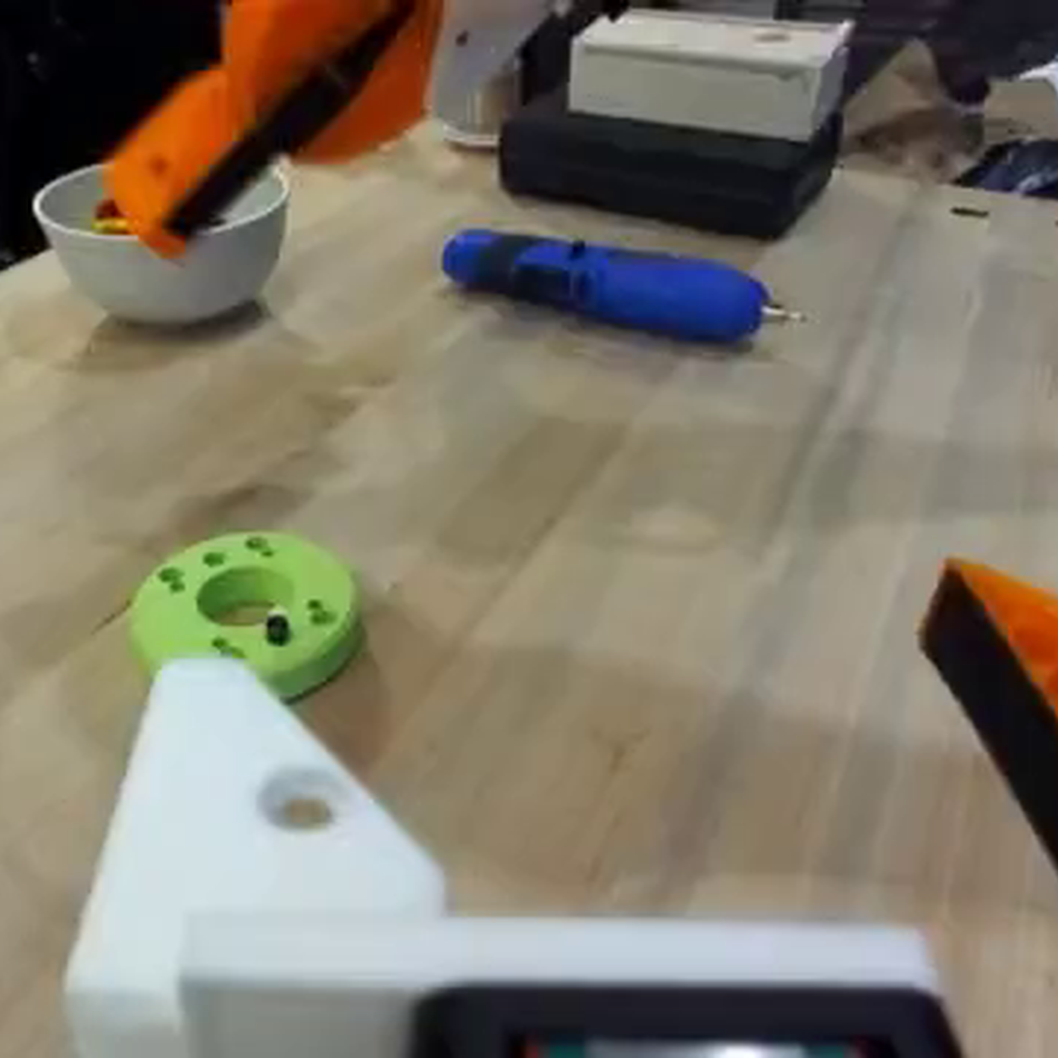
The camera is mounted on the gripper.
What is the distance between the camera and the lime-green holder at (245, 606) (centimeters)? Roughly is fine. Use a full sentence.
The distance from the camera to the lime-green holder at (245, 606) is 44 cm.
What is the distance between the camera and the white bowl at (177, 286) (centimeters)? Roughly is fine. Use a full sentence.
The distance from the camera to the white bowl at (177, 286) is 61 cm.
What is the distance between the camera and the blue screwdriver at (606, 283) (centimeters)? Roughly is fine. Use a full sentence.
The distance from the camera to the blue screwdriver at (606, 283) is 64 cm.
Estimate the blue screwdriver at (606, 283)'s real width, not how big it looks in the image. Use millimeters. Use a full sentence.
The span of the blue screwdriver at (606, 283) from edge to edge is 45 mm.
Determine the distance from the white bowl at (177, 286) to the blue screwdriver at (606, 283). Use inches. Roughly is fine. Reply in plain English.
Straight-line distance, the white bowl at (177, 286) to the blue screwdriver at (606, 283): 10 in.
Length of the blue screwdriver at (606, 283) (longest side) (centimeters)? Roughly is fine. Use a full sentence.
Physically, the blue screwdriver at (606, 283) is about 21 cm in length.
